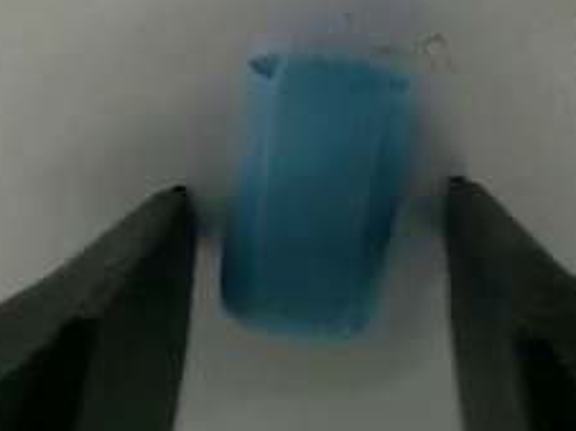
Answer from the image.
A grasp on the blue cap at 330,138 requires a jaw opening of about 0.9 inches.
In camera coordinates, the blue cap at 330,138 has a depth of 5.2 inches.
